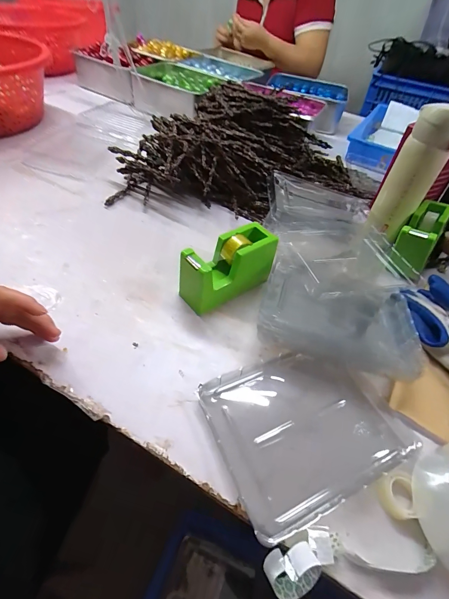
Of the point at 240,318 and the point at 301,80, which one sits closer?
the point at 240,318

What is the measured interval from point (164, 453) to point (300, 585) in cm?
14.9

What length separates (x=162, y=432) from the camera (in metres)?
0.305

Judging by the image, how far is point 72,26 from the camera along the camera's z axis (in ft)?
2.916

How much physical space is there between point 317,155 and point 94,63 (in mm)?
645

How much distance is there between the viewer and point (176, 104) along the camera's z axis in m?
0.808

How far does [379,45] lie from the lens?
1292 mm

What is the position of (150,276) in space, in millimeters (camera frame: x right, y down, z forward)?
(-107, -34, 450)

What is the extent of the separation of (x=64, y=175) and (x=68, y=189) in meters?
0.049

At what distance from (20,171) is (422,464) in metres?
0.756

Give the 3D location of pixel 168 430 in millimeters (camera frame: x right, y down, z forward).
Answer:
(-56, 130, 307)

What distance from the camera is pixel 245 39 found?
967 mm

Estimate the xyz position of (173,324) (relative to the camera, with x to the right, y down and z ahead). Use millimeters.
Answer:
(-65, 32, 402)

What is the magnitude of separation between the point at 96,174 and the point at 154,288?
1.076ft

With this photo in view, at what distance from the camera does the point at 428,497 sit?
27.5 cm

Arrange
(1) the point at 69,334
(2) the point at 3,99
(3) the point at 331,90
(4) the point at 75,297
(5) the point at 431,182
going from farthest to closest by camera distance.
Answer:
(3) the point at 331,90
(2) the point at 3,99
(5) the point at 431,182
(4) the point at 75,297
(1) the point at 69,334

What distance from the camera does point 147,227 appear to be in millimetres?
528

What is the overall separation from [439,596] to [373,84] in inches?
57.79

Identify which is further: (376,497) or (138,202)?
(138,202)

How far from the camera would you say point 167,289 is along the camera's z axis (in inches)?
17.15

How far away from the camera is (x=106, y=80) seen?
82.4 centimetres

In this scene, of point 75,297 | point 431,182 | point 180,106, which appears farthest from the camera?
point 180,106

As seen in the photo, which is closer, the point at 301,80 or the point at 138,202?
the point at 138,202
